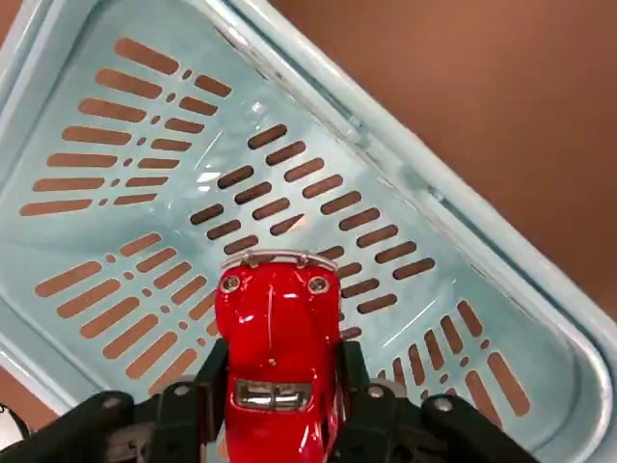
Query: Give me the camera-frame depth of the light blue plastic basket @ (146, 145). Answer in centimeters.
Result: 27.1
